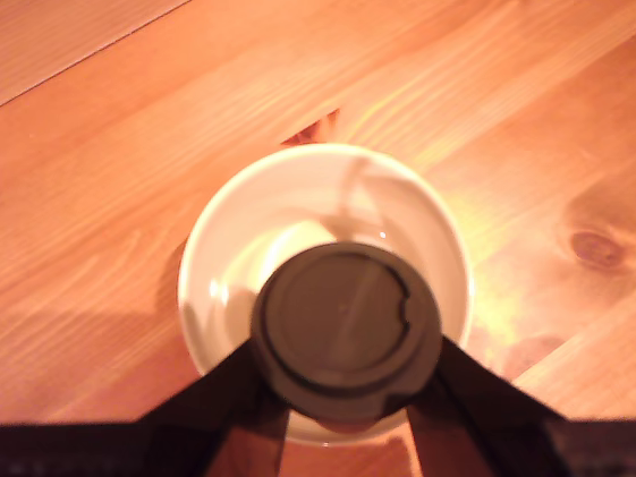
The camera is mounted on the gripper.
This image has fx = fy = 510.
To grasp the coffee cup at (325, 290), the gripper must open about 3.3 centimetres.
The camera depth at the dark brown capsule at (345, 330) is 8.8 centimetres.
The distance between the lens and the coffee cup at (325, 290) is 9.2 centimetres.
